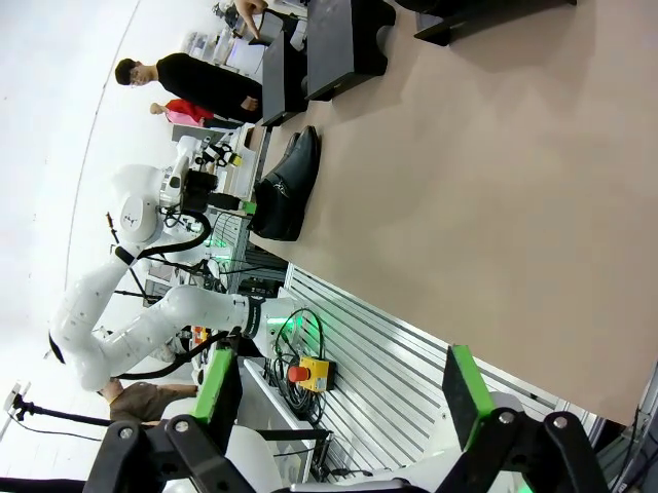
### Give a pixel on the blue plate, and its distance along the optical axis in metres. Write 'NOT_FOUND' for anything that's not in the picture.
NOT_FOUND

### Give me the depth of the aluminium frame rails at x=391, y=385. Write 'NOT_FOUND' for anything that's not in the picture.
The aluminium frame rails at x=391, y=385 sits about 0.678 meters away.

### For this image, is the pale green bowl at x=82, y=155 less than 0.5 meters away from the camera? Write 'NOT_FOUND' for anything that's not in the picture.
NOT_FOUND

